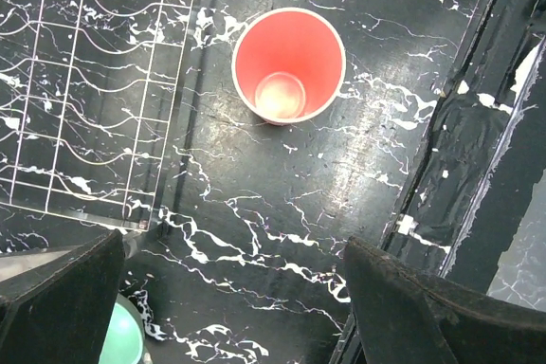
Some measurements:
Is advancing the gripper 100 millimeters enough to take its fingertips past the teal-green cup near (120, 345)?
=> Yes.
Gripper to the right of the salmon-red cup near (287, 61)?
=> No.
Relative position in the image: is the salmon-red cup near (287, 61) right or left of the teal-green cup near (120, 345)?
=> Right.
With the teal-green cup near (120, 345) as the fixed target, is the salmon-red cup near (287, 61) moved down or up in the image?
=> Down.
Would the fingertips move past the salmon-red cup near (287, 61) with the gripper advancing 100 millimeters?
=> No.
